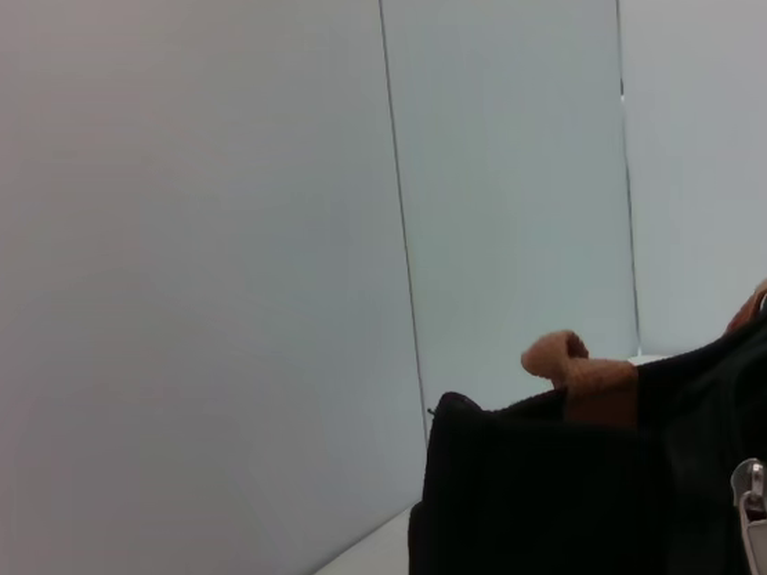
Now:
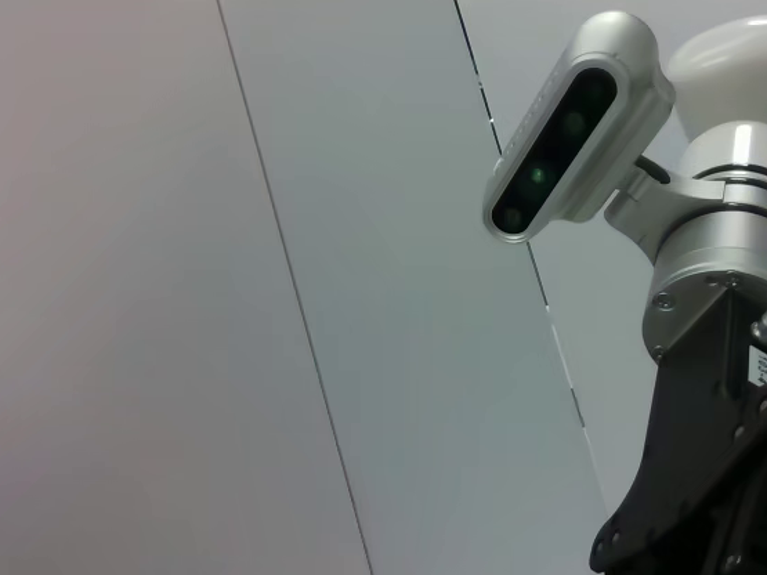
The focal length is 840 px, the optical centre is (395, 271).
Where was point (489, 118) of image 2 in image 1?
out of view
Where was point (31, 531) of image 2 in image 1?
[93, 172]
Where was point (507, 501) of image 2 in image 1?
[545, 256]
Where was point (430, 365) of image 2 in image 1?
[497, 105]
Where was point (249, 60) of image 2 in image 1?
out of view
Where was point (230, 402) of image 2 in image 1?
[297, 93]
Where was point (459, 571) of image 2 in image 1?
[488, 309]
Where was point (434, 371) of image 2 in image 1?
[500, 112]
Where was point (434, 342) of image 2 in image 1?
[506, 81]
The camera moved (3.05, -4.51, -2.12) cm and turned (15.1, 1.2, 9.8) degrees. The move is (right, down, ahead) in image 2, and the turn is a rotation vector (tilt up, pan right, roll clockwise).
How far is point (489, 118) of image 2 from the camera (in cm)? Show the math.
Same point in image 1: out of view, so can't triangulate
Depth by eye: about 89.9 cm
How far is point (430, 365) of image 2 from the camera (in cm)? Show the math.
Same point in image 1: (497, 105)
Lens distortion: small
With the camera's turn undone = (497, 105) rotated by (-15.1, -1.2, -9.8) degrees = (467, 315)
Parallax in y = 315 - 365 = -50 px
Pixels from centre = 315 - 271 = 44 px
Depth = (focal length * move down - pixels from centre * move ahead) / parallax = (840 * (-4.51) - 44 * (-2.12)) / (-50) = (-3788.4 - (-93.28)) / (-50) = -3695.12 / (-50) = 73.9 cm
